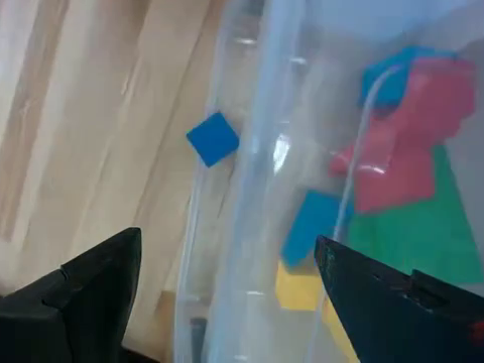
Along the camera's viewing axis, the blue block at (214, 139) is 27 centimetres out.
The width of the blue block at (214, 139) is 3 centimetres.
